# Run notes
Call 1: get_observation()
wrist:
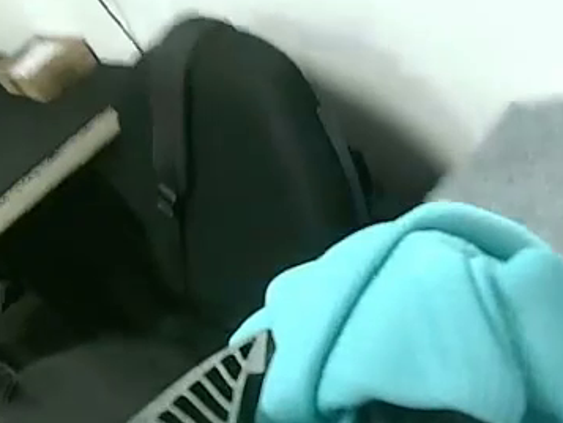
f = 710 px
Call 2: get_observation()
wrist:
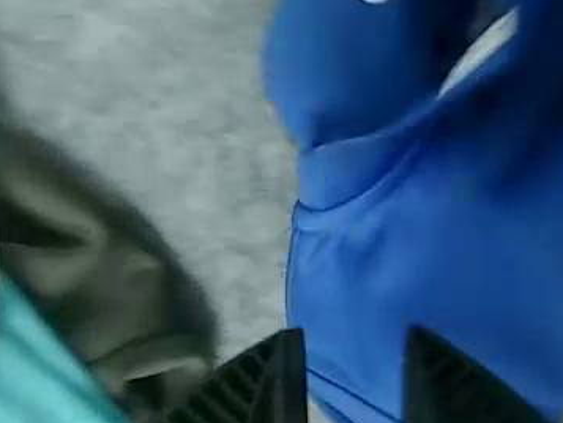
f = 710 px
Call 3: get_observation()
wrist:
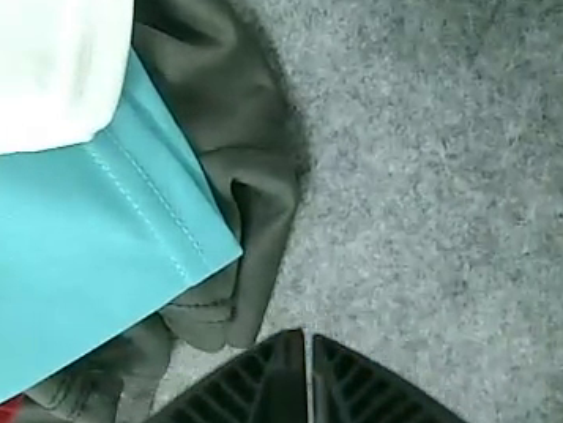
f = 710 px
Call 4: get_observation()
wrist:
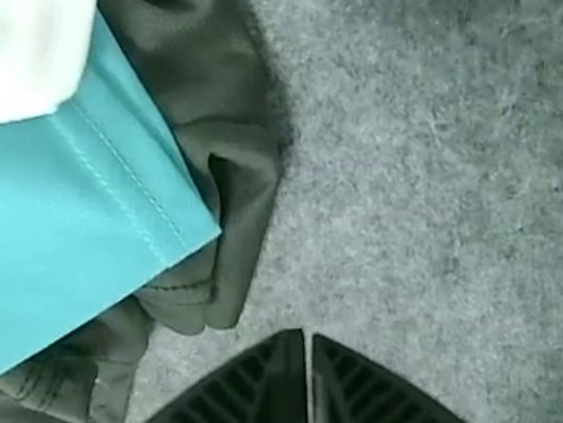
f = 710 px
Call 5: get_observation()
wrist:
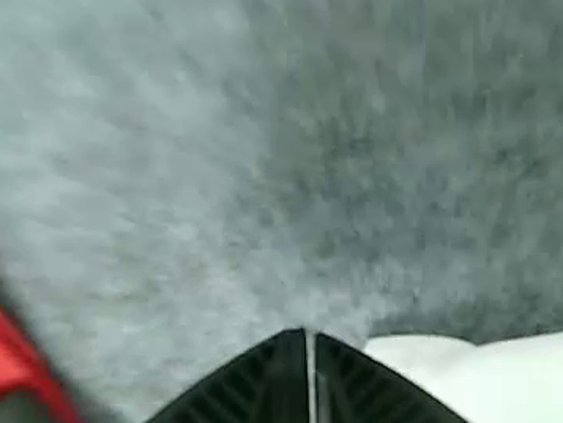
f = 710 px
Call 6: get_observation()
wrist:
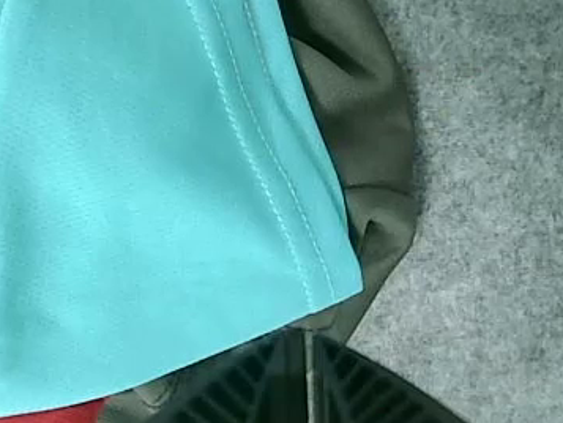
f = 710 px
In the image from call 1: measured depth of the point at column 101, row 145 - 1.13 m
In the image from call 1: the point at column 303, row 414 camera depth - 0.11 m
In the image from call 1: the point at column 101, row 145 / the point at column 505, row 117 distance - 0.71 m
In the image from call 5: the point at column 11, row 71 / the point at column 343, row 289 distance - 0.08 m
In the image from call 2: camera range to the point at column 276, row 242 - 0.23 m
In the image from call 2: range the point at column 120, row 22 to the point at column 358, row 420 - 0.14 m
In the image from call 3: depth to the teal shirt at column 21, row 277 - 0.18 m
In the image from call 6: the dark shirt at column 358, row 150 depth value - 0.21 m
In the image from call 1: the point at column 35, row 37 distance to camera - 1.42 m
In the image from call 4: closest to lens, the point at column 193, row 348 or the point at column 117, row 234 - the point at column 117, row 234
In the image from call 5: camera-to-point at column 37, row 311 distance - 0.16 m
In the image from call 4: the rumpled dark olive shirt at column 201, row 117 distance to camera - 0.19 m
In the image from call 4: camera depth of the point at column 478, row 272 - 0.22 m
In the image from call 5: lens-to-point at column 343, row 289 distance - 0.15 m
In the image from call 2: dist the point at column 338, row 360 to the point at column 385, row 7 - 0.10 m
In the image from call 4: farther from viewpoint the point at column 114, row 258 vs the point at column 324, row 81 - the point at column 324, row 81
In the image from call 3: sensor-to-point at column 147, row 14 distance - 0.21 m
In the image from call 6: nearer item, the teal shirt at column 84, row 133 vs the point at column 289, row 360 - the point at column 289, row 360
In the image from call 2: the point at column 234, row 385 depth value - 0.11 m
